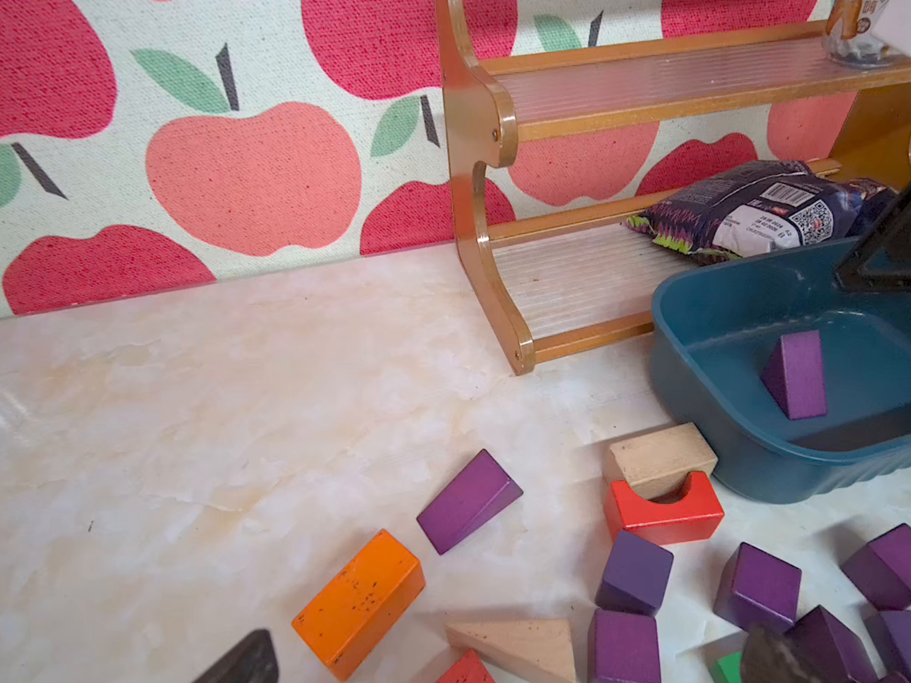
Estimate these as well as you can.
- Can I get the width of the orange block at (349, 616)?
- roughly 3.7 centimeters
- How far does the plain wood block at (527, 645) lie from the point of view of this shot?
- roughly 21.1 centimeters
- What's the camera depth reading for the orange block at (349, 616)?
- roughly 22.0 centimeters
